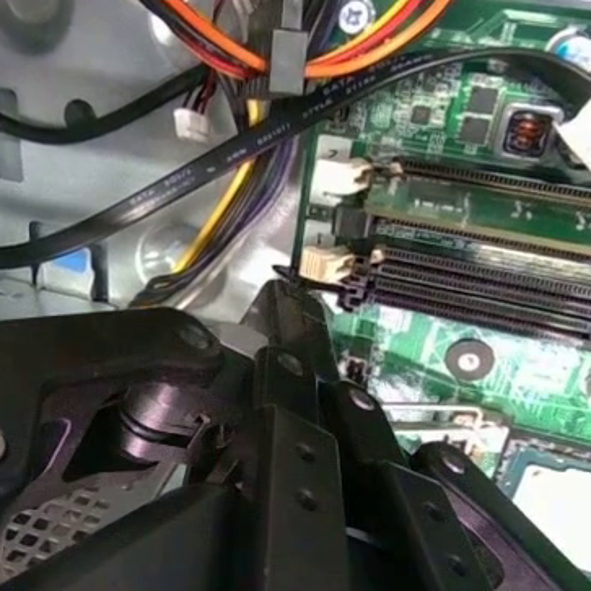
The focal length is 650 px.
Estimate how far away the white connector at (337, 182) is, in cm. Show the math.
True span ≈ 1.2 cm
Edges: (311, 182), (370, 182)
Apparent span = 370 - 311 = 59 px
Distance = focal length · true span / apparent span = 650 · 1.2 / 59 = 13.2 cm
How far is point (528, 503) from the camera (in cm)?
17.3
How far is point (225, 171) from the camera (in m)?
0.147
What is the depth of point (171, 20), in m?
0.106
